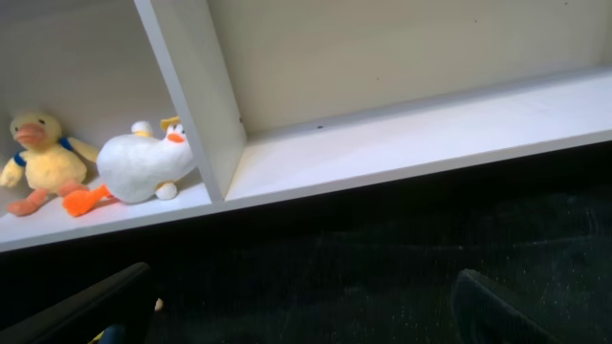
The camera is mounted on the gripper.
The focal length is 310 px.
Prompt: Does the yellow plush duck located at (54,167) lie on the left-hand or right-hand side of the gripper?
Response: In this image, the yellow plush duck located at (54,167) sits on the gripper's left.

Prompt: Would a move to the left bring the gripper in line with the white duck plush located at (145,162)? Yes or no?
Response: yes

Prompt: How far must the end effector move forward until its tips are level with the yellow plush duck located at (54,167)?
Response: The fingertips would draw level with the yellow plush duck located at (54,167) after a forward move of 28.0 centimeters.

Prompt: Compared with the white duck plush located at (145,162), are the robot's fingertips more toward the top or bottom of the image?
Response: The robot's fingertips are nearer the bottom of the image than the white duck plush located at (145,162).

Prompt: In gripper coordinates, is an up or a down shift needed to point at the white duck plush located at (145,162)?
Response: In the gripper frame, the vertical direction toward the white duck plush located at (145,162) is down.

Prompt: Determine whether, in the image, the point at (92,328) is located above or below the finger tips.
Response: In the image, the point at (92,328) is below the finger tips.

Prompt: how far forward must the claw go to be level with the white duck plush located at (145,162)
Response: Along the tool axis, the white duck plush located at (145,162) sits beyond the tool tip by 22.3 centimeters.

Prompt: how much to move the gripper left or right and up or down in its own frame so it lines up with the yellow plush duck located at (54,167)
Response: To line the gripper up with the yellow plush duck located at (54,167) in its own frame, it should move 33.1 centimeters left and 10.9 centimeters down.

